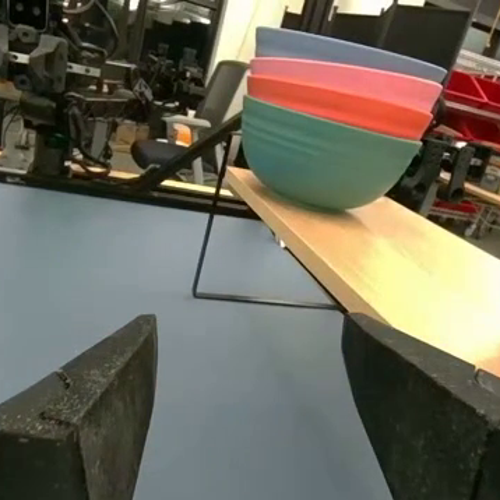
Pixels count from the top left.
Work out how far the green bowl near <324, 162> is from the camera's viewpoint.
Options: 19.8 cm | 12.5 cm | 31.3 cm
31.3 cm
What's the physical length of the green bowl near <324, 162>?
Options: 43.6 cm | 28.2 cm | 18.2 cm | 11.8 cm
11.8 cm
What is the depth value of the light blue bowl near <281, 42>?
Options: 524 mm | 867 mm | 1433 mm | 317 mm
317 mm
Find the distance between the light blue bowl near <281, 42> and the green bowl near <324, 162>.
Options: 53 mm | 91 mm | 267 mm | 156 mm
91 mm
